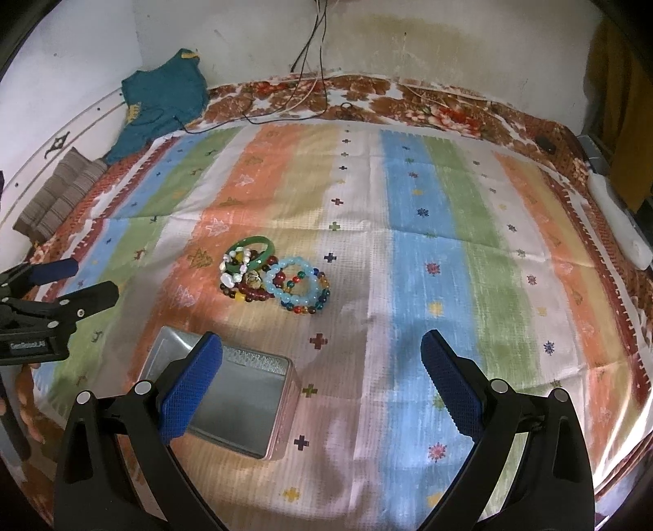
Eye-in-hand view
[INFO] depth of the empty metal tin at pixel <241, 402>: 22 cm
[INFO] measured depth of the spot at <397, 295>: 30 cm
[INFO] depth order the spot at <192, 194> vs the floral sheet at pixel <429, 102> - farther: The floral sheet at pixel <429, 102>
